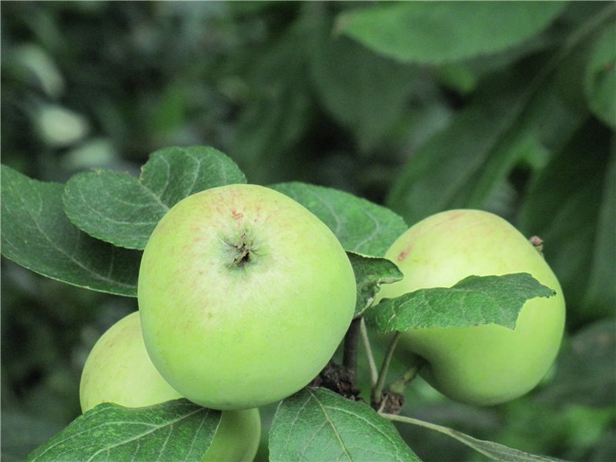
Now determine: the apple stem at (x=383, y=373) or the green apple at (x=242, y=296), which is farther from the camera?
the apple stem
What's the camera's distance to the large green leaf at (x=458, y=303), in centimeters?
34.2 cm
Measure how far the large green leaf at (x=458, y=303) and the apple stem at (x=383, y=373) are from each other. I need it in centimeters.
4.9 cm
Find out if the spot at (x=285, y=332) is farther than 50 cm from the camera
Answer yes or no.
no
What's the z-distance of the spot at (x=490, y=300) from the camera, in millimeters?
339 mm
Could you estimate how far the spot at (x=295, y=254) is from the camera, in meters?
0.324 m
